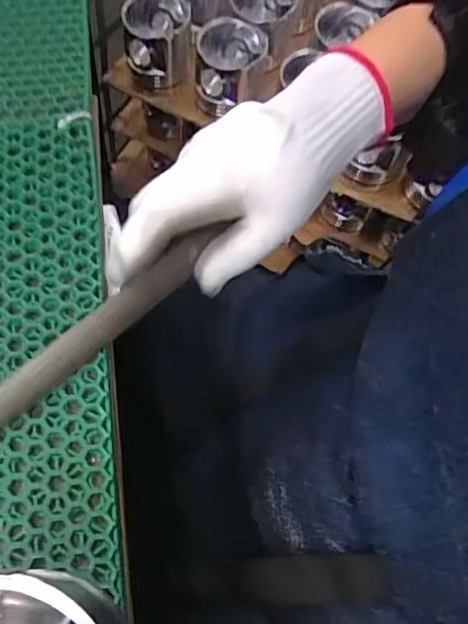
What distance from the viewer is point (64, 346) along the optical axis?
264 millimetres

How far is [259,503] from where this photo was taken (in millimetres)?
364

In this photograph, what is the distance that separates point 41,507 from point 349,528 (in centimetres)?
18.4

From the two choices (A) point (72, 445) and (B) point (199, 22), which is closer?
(A) point (72, 445)

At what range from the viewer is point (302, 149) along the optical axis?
0.929ft

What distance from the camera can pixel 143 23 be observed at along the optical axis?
795mm

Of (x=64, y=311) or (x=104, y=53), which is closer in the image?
(x=64, y=311)

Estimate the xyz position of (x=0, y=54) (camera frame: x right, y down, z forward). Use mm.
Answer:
(-177, -183, 388)

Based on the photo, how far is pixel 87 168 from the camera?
0.338 metres

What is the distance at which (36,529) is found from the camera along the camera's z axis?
0.221 m

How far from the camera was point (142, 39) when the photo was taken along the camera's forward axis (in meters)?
0.760

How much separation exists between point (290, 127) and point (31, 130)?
17.9 cm

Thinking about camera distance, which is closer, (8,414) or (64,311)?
(8,414)

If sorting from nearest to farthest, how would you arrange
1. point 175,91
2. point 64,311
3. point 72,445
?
point 72,445
point 64,311
point 175,91

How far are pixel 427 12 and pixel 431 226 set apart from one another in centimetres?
12.7

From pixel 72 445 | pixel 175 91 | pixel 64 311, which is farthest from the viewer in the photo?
pixel 175 91

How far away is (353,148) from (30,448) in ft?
0.776

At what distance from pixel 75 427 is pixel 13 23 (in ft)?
1.070

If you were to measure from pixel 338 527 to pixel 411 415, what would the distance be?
0.299 feet

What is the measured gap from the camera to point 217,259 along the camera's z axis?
0.293m

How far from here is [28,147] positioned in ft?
1.116

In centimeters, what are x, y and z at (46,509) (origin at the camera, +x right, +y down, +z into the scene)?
(-9.8, 10.4, 22.7)

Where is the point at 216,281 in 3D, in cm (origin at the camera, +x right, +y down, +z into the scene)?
(-1.4, -1.3, 30.1)
